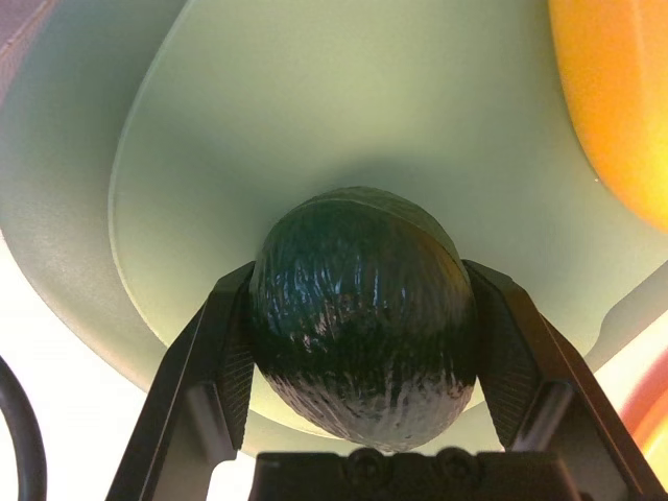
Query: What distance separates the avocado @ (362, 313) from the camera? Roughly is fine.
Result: The camera is separated from the avocado @ (362, 313) by 0.09 m.
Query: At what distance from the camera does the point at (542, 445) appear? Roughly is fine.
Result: In camera coordinates, the point at (542, 445) has a depth of 0.08 m.
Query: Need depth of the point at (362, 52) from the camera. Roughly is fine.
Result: Measured from the camera, the point at (362, 52) is 0.12 m away.
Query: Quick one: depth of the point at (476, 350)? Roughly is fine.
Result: The depth at the point at (476, 350) is 0.10 m.
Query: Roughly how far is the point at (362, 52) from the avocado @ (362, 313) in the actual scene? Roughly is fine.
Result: From the point at (362, 52) to the avocado @ (362, 313) it is 0.08 m.
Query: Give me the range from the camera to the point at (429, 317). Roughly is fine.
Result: The depth of the point at (429, 317) is 0.09 m.
